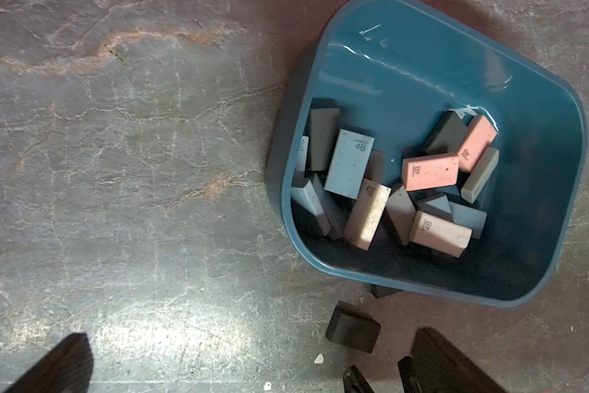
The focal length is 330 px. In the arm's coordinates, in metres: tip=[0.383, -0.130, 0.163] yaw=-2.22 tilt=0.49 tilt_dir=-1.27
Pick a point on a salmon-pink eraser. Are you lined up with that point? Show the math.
Salmon-pink eraser: pixel (429, 171)
Spot straight below the gripper: (190, 218)
Error right in the image ≈ 0.196 m
Error up in the image ≈ 0.028 m
Image right, in the arm's axes = (cos(yaw), sin(yaw)) = (cos(-2.22), sin(-2.22)) = (-0.605, -0.797)
Image up, in the arm's axes = (-sin(yaw), cos(yaw)) = (0.797, -0.605)
Move = error right × image right + error up × image up = 0.196 × (-0.605, -0.797) + 0.028 × (0.797, -0.605) = (-0.096, -0.173) m
Goal = tip + move = (0.383, -0.130) + (-0.096, -0.173) = (0.287, -0.303) m
Distance to move = √((-0.096)² + (-0.173)²) = 0.198 m
Lined up (within 0.02 m)? 0.198 ≥ 0.02, so no
